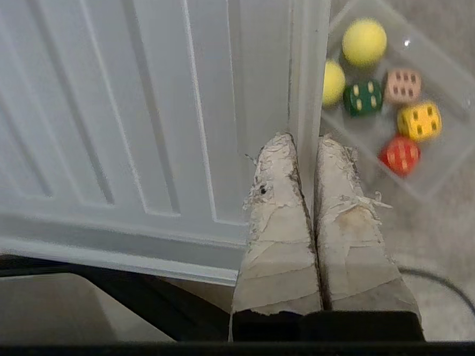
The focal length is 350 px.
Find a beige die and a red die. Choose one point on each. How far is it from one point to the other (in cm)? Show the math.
Beige die: at (403, 86), depth: about 50.1 cm
Red die: at (399, 155), depth: about 50.5 cm
Gap across the image: about 10.0 cm
Depth gap = 50.5 - 50.1 = 0.4 cm
Total distance = sqrt(gap across the image^2 + depth gap^2) = sqrt(10.0^2 + 0.4^2) = 10.0 cm
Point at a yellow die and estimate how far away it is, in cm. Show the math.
Pixel: (419, 121)
Edges: (397, 127), (441, 118)
Size in the image = sqrt((441 - 397)^2 + (127 - 118)^2) = 45 px
True size: about 6.4 cm
Depth = focal length * true size / size in the image = 350 * 6.4 / 45 = 49.8 cm
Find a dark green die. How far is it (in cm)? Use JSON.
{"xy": [363, 97], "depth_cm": 50.3}
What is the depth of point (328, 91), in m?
0.497
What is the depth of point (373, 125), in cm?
55.7
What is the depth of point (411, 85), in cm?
50.1
